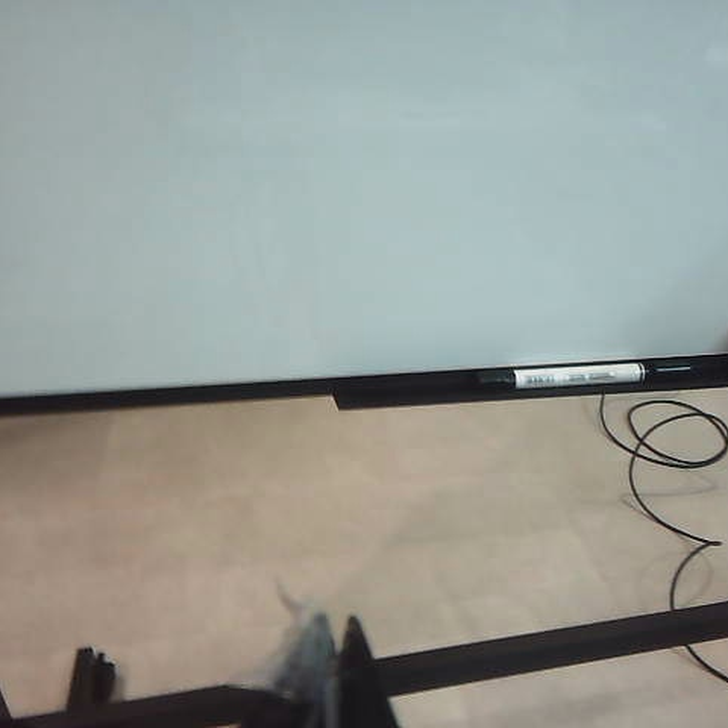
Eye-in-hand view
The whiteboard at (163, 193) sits 37.6 centimeters from the gripper's fingertips.
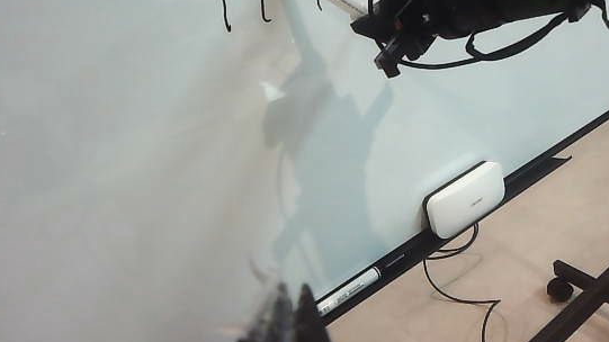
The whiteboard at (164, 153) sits 41.6 centimeters from the gripper's fingertips.
